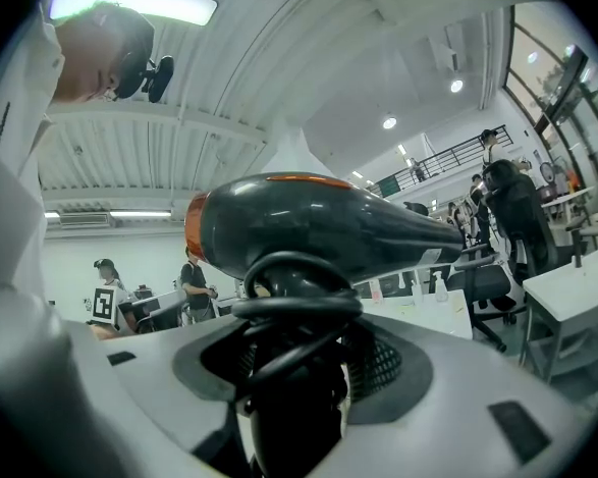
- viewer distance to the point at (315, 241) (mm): 73
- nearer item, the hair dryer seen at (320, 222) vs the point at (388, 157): hair dryer seen at (320, 222)
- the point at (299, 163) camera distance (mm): 1334
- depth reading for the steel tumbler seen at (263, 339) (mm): can't see any steel tumbler
